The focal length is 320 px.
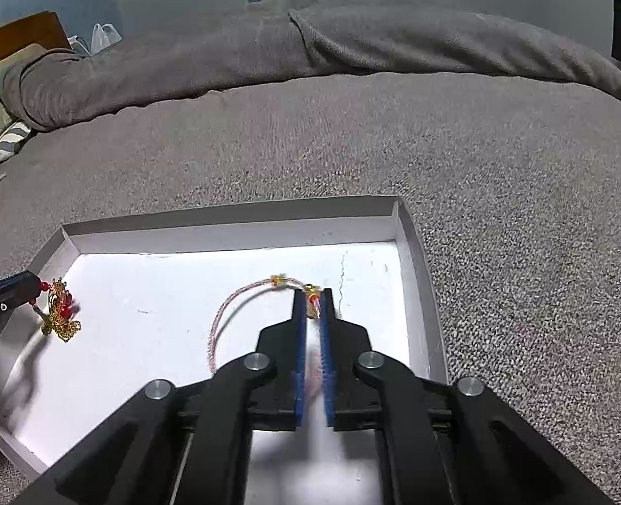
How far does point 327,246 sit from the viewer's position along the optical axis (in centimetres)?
19.7

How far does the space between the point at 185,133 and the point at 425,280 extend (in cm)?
39.1

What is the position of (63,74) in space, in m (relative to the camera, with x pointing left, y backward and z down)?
(0.836, -0.683, -0.571)

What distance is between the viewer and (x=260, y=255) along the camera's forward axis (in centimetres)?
20.2

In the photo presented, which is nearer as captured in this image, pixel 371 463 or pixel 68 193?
pixel 371 463

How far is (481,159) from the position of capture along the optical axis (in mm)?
249

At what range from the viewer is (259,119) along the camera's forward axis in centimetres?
38.5

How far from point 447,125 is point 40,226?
513 mm

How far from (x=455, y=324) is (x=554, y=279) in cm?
7.6

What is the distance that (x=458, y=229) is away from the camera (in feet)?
0.640

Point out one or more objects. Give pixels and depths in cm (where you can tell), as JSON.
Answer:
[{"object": "rumpled grey blanket", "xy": [364, 37], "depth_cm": 44.7}, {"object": "pink cord bracelet", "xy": [227, 300]}, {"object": "shallow white tray", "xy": [231, 221], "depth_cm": 19.7}]

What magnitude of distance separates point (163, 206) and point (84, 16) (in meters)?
2.043

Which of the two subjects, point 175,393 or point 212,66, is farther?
point 212,66

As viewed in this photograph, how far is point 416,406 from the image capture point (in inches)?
2.57

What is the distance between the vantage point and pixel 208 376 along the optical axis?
0.488 feet

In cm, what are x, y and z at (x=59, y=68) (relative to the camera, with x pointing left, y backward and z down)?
(88.4, -69.1, -61.2)

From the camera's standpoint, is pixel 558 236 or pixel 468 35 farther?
pixel 468 35

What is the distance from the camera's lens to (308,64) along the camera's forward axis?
48.4 cm
